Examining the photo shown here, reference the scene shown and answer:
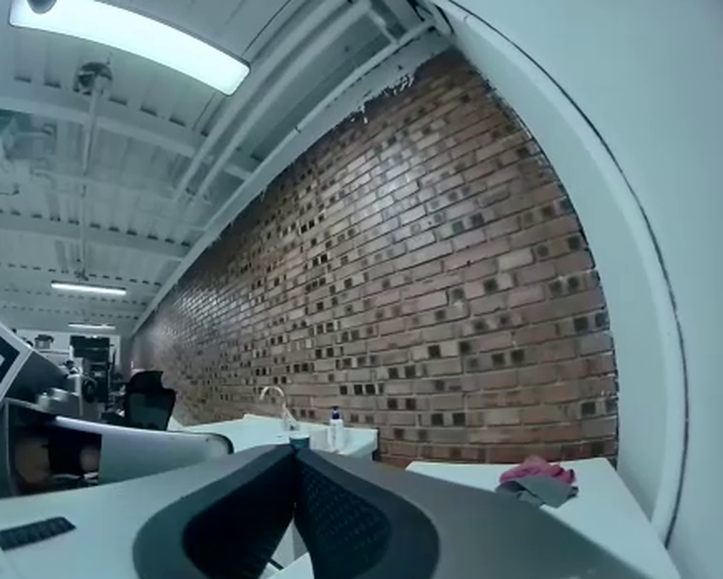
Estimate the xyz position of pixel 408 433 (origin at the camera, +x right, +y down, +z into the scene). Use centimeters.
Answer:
(19.7, 53.7, 87.7)

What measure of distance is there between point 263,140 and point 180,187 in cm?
75.0

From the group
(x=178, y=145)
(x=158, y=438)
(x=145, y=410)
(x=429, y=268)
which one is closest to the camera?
(x=158, y=438)

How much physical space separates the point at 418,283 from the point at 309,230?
27.49 inches

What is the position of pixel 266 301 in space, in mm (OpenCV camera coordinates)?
(-588, 70, 1491)

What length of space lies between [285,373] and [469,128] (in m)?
1.449

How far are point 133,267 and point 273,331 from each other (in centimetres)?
315.0

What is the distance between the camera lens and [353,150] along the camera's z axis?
128.3cm

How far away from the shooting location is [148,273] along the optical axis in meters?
3.027

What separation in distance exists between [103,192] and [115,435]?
2841mm

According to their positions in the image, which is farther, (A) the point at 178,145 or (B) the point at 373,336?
(A) the point at 178,145

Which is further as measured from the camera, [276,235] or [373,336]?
[276,235]

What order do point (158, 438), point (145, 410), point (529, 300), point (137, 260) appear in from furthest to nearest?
point (137, 260), point (145, 410), point (529, 300), point (158, 438)

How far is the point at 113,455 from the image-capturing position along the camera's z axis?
0.072 m

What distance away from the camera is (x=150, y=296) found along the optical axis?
11.129 ft

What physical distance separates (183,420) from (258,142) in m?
2.918

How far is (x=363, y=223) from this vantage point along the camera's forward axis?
46.28 inches

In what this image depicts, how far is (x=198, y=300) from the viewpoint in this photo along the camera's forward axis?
2.147 meters

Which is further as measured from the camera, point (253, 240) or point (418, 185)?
point (253, 240)

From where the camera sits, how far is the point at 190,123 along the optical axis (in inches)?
55.65

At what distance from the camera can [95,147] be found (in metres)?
1.157

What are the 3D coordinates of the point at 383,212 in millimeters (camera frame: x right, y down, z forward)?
(100, -340, 1124)

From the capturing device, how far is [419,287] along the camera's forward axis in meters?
0.977
